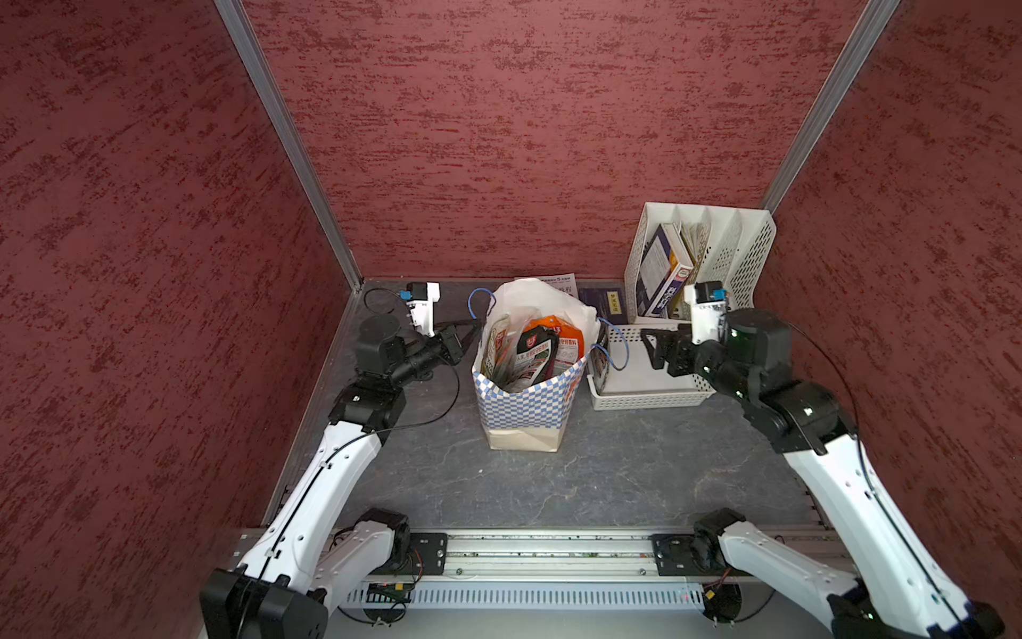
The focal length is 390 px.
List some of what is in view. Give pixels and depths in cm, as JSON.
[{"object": "blue white box", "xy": [666, 264], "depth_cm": 98.6}]
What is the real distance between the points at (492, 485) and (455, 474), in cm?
8.8
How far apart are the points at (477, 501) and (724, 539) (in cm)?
46.7
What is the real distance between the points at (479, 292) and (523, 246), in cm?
51.1
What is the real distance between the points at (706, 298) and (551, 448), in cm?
50.1
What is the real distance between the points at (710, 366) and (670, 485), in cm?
42.8
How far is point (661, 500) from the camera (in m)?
0.825
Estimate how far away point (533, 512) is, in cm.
80.8
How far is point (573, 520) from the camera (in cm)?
80.0
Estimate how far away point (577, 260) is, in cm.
121.0
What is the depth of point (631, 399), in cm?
92.2
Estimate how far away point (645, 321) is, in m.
1.069
